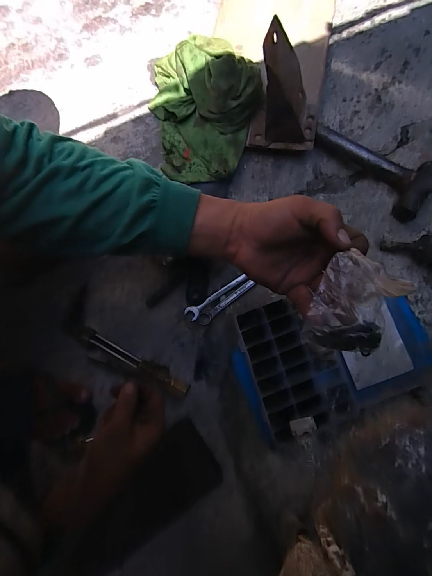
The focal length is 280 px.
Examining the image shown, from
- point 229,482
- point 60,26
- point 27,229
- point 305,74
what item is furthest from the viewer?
point 60,26

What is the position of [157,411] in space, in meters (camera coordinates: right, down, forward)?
(-0.070, 0.147, 0.331)

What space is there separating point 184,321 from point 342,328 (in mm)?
347

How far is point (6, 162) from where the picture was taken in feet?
0.737

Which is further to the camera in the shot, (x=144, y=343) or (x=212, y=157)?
(x=212, y=157)

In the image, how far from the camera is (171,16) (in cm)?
68.9

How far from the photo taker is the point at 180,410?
492mm

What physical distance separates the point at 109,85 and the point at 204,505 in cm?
89.6

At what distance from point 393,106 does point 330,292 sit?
0.663 meters

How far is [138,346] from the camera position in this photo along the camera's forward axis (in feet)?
1.708

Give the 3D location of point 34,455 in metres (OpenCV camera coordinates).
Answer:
(-0.293, 0.270, 0.447)

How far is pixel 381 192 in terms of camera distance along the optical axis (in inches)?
21.73

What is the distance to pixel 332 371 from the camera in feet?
1.330

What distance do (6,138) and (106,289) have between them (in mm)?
341

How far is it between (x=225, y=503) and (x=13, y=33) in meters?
1.131

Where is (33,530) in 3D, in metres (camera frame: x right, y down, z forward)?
(-0.135, 0.179, 0.205)

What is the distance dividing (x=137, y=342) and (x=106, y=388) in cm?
9.5

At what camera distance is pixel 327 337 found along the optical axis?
22.9 cm

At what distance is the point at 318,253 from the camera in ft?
0.889

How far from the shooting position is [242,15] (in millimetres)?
683

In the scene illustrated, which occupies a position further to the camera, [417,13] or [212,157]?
[417,13]

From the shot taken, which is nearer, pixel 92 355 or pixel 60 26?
pixel 92 355

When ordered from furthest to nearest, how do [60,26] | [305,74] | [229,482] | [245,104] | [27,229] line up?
[60,26] → [305,74] → [245,104] → [229,482] → [27,229]
